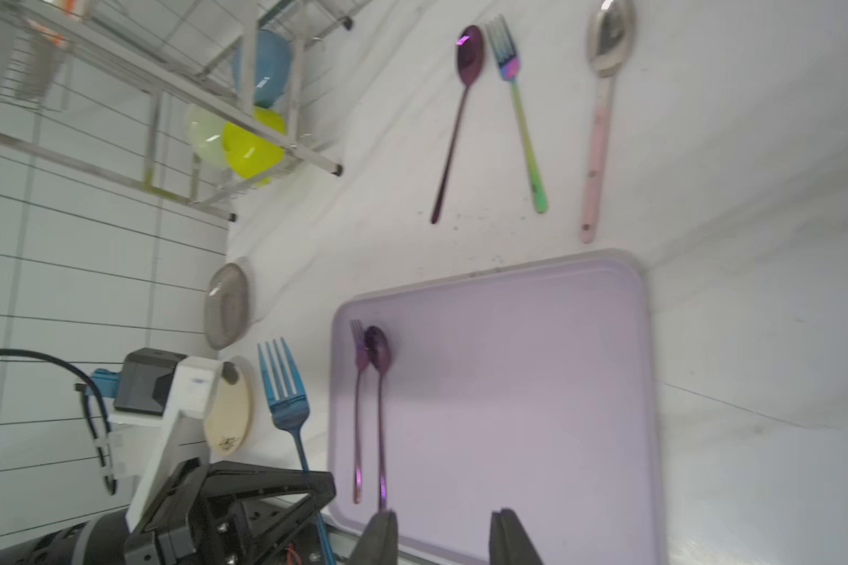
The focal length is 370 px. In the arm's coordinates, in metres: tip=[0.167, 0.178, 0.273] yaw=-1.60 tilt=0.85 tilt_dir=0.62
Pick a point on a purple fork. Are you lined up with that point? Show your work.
Purple fork: at (360, 350)
Going straight down, the gripper lands at: (623, 436)
Gap right in the picture ≈ -0.310 m
Gap up in the picture ≈ 0.082 m
Picture right, in the arm's axes = (cos(yaw), sin(yaw)) = (cos(-1.60), sin(-1.60)) = (-0.029, -1.000)
Picture up, in the arm's axes = (-sin(yaw), cos(yaw)) = (1.000, -0.029)
Move = gap right × picture right + gap up × picture up = -0.310 × (-0.029, -1.000) + 0.082 × (1.000, -0.029) = (0.091, 0.308) m
New position = tip + move = (0.167, 0.178) + (0.091, 0.308) = (0.258, 0.486) m
Length of the move = √(0.091² + 0.308²) = 0.321 m
Lined up (within 0.02 m)? 0.321 ≥ 0.02, so no
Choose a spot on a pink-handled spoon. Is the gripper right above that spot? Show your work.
Pink-handled spoon: at (598, 135)
Going straight down, the gripper lands at: (623, 436)
Gap right in the picture ≈ -0.003 m
Gap up in the picture ≈ 0.255 m
Picture right, in the arm's axes = (cos(yaw), sin(yaw)) = (cos(-1.60), sin(-1.60)) = (-0.029, -1.000)
Picture up, in the arm's axes = (-sin(yaw), cos(yaw)) = (1.000, -0.029)
Move = gap right × picture right + gap up × picture up = -0.003 × (-0.029, -1.000) + 0.255 × (1.000, -0.029) = (0.255, -0.004) m
New position = tip + move = (0.167, 0.178) + (0.255, -0.004) = (0.422, 0.174) m
Length of the move = √(0.255² + (-0.004)²) = 0.255 m
Lined up (within 0.02 m)? 0.255 ≥ 0.02, so no
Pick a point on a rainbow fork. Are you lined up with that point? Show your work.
Rainbow fork: at (523, 129)
Going straight down, the gripper lands at: (623, 436)
Gap right in the picture ≈ -0.078 m
Gap up in the picture ≈ 0.291 m
Picture right, in the arm's axes = (cos(yaw), sin(yaw)) = (cos(-1.60), sin(-1.60)) = (-0.029, -1.000)
Picture up, in the arm's axes = (-sin(yaw), cos(yaw)) = (1.000, -0.029)
Move = gap right × picture right + gap up × picture up = -0.078 × (-0.029, -1.000) + 0.291 × (1.000, -0.029) = (0.293, 0.070) m
New position = tip + move = (0.167, 0.178) + (0.293, 0.070) = (0.460, 0.248) m
Length of the move = √(0.293² + 0.070²) = 0.301 m
Lined up (within 0.02 m)? 0.301 ≥ 0.02, so no
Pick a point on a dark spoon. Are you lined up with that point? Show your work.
Dark spoon: at (456, 135)
Going straight down, the gripper lands at: (623, 436)
Gap right in the picture ≈ -0.162 m
Gap up in the picture ≈ 0.317 m
Picture right, in the arm's axes = (cos(yaw), sin(yaw)) = (cos(-1.60), sin(-1.60)) = (-0.029, -1.000)
Picture up, in the arm's axes = (-sin(yaw), cos(yaw)) = (1.000, -0.029)
Move = gap right × picture right + gap up × picture up = -0.162 × (-0.029, -1.000) + 0.317 × (1.000, -0.029) = (0.322, 0.153) m
New position = tip + move = (0.167, 0.178) + (0.322, 0.153) = (0.489, 0.331) m
Length of the move = √(0.322² + 0.153²) = 0.357 m
Lined up (within 0.02 m)? 0.357 ≥ 0.02, so no
